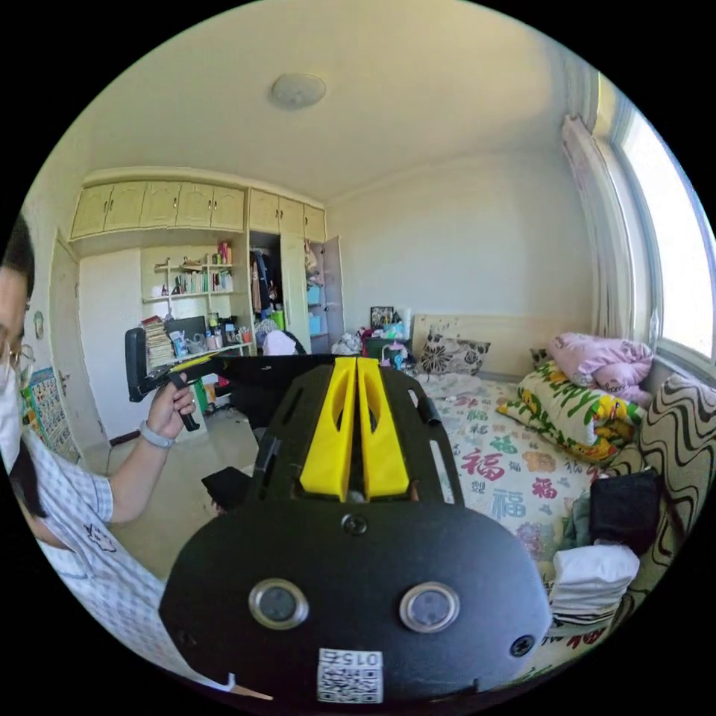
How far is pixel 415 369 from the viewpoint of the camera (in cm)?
218.0

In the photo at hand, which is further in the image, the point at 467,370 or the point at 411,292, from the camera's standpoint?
the point at 411,292

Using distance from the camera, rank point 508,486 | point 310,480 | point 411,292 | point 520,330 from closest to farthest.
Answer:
point 310,480, point 508,486, point 520,330, point 411,292

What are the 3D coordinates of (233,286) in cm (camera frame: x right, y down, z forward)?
(-173.1, -107.3, 245.6)

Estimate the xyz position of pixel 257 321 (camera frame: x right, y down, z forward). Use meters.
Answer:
(-1.356, -0.577, 2.543)

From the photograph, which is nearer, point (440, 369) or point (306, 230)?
point (440, 369)

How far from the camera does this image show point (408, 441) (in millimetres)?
73

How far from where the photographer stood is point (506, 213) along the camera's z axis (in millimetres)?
1635

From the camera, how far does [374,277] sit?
279.0 cm

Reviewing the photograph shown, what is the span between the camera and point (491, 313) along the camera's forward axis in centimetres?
201.2

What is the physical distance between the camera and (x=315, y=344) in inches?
133.36

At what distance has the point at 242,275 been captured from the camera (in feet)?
7.48

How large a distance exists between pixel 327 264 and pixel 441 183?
2062 mm

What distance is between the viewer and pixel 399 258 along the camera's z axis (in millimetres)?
2513

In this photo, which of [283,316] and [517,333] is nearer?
[517,333]

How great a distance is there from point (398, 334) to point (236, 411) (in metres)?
2.35

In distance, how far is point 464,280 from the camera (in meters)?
2.12

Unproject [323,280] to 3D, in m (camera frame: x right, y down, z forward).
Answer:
(-0.621, -1.403, 3.264)

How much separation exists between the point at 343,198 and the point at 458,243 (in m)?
2.00

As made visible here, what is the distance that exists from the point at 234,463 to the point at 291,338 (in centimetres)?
138.3

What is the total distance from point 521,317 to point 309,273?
295.9 centimetres

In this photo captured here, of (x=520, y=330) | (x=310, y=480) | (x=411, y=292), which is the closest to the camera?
(x=310, y=480)

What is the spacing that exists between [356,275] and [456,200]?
1705 mm
